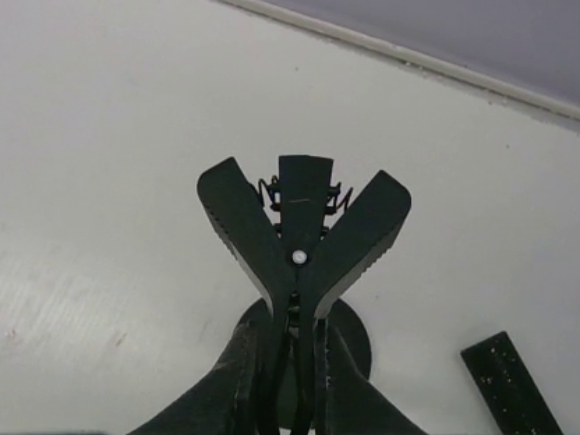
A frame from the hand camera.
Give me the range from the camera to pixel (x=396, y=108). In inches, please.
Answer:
19.5 in or so.
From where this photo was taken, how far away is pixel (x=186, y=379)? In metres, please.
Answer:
I'd say 0.417 m.
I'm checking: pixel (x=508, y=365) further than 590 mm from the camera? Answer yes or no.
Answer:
No
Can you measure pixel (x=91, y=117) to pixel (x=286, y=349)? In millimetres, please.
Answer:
424 mm
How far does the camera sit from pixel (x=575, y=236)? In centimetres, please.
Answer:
Roughly 45.5 cm.
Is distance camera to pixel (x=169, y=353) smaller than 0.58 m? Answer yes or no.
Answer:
Yes
